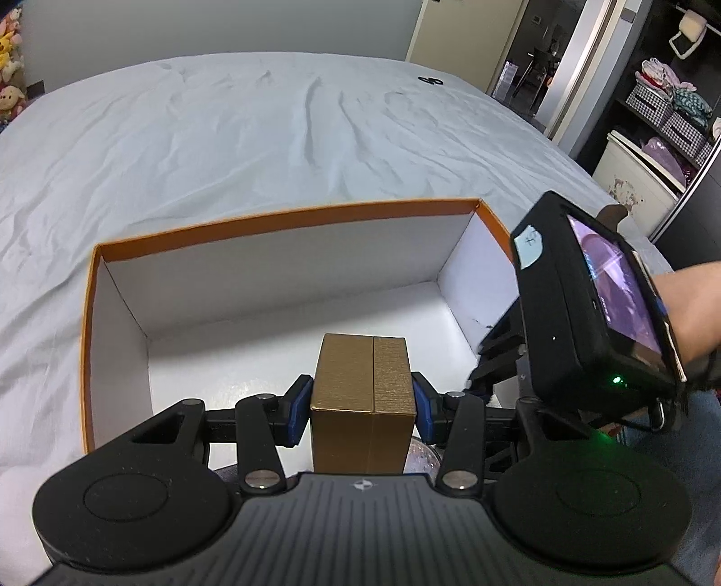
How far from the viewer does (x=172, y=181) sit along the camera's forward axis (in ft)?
1.09

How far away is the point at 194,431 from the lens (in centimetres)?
7.5

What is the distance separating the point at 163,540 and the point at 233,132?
0.51 meters

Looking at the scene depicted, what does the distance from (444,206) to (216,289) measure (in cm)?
18.6

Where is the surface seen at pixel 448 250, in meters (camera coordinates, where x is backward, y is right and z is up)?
(-0.303, 0.074, 0.046)

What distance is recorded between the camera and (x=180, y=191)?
1.074 feet

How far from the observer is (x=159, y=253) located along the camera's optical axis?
0.18 meters

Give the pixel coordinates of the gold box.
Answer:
(363,406)

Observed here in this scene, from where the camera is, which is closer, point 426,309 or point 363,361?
point 363,361

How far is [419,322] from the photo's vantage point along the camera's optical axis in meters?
0.31

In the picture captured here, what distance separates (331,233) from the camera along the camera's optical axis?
23.6 centimetres

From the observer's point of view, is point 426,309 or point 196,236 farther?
point 426,309

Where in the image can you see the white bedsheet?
(271,126)

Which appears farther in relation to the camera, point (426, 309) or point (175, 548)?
point (426, 309)

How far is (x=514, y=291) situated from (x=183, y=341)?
26.3 centimetres

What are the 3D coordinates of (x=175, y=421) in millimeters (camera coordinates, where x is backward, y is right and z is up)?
(-80, -55, -34)

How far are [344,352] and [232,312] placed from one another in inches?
6.11

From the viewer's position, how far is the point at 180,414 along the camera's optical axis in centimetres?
8.1

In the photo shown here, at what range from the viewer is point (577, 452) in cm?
6.1

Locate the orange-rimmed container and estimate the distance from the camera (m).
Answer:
[289, 217], 0.210 m
